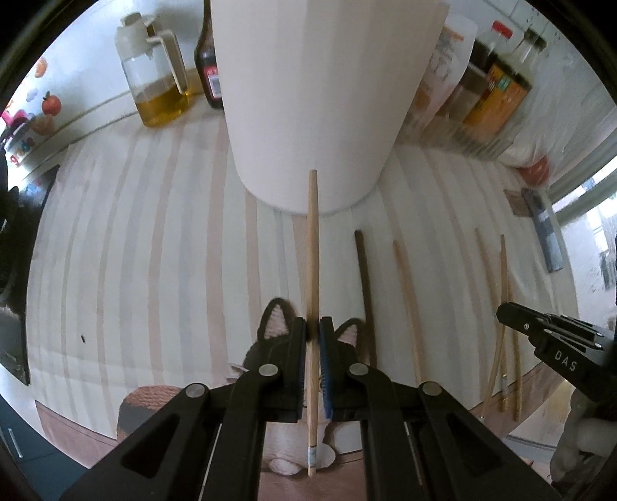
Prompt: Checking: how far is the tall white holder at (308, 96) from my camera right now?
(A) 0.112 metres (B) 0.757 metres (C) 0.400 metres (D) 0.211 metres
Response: A

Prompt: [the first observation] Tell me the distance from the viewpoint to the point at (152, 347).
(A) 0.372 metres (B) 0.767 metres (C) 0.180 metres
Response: C

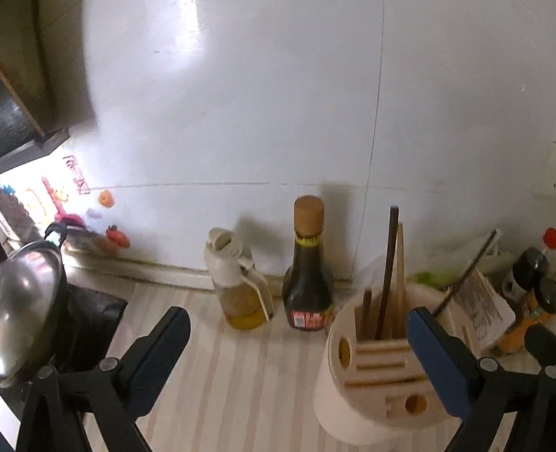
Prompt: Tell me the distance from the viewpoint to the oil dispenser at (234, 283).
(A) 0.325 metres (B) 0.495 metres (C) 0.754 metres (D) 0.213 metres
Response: A

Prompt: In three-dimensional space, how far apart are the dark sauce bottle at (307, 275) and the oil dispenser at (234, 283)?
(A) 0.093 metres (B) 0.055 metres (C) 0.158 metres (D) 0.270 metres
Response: A

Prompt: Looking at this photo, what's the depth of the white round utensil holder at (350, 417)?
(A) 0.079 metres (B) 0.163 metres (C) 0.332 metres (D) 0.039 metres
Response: B

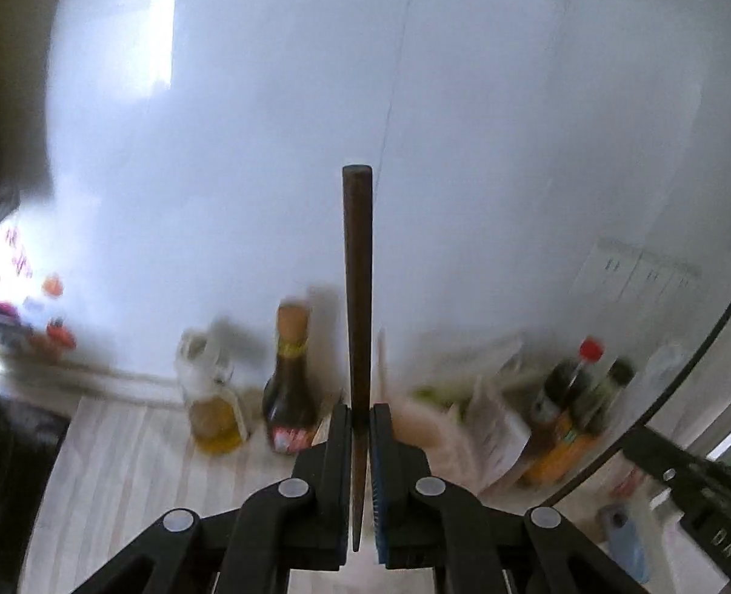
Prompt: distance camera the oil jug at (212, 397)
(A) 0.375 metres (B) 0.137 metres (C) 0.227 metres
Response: A

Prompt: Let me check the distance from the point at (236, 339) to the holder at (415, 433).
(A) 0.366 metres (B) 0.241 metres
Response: B

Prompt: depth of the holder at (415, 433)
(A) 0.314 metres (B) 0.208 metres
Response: A

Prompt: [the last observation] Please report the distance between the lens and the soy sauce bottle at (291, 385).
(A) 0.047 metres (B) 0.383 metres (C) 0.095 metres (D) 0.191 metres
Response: B

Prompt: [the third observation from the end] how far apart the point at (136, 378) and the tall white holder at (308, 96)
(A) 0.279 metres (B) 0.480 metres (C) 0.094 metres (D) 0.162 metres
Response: A

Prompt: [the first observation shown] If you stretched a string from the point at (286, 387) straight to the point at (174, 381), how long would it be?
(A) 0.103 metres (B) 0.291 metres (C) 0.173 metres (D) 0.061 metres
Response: C

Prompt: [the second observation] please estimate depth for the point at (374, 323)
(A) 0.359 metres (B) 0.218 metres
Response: B

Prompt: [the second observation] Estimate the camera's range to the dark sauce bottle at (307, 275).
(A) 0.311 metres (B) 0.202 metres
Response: A

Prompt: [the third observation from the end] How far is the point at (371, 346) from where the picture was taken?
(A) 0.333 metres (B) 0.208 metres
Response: B

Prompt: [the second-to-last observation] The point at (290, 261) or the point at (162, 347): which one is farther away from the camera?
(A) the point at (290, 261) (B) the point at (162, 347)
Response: A

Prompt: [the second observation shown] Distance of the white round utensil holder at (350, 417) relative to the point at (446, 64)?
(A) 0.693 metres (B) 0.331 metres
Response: B

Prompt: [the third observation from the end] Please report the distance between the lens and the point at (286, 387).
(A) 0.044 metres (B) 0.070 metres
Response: B

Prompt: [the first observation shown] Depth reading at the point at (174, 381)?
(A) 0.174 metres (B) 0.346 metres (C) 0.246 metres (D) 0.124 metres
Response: A

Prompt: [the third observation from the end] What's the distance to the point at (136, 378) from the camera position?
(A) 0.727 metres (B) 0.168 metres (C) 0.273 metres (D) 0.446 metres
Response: B

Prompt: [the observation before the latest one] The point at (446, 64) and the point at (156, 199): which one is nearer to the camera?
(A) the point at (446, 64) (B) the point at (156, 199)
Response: A

